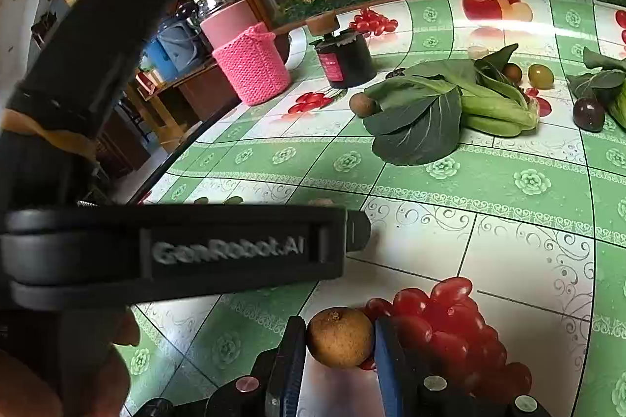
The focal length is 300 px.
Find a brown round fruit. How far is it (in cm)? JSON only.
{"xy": [340, 336], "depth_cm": 11.0}
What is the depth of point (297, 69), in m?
0.42
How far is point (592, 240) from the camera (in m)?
0.11
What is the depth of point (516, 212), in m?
0.14
